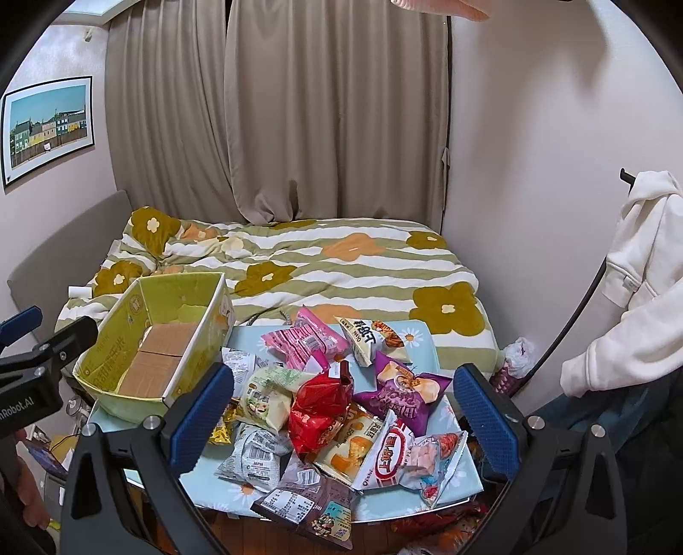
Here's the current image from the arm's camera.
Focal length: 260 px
The range from the camera to the spot at column 135, row 236 is 99cm.
From the lens, the spot at column 145, row 173 is about 115cm away.
Looking through the camera, the spot at column 336, row 93 is about 113cm away.
As for the spot at column 408, row 153 and the spot at column 459, row 319, the farther away is the spot at column 408, row 153.
The vector from the spot at column 408, row 153 to the spot at column 217, row 132 has a length of 107cm.
